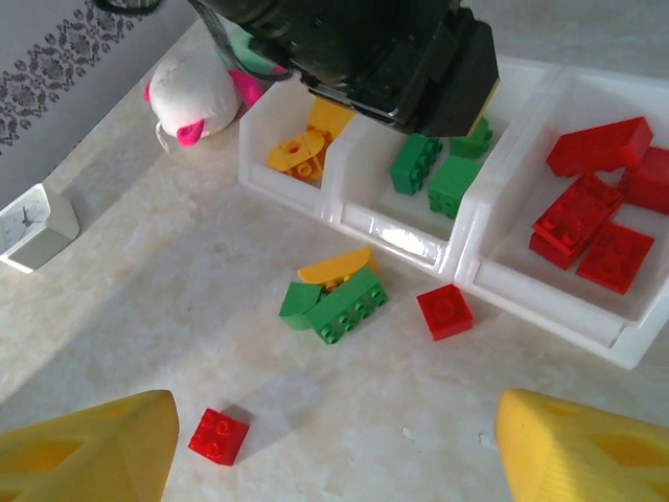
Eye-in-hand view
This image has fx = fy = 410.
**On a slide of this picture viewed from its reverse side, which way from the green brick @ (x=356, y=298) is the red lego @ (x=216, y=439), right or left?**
right

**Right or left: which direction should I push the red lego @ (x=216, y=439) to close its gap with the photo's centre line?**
right

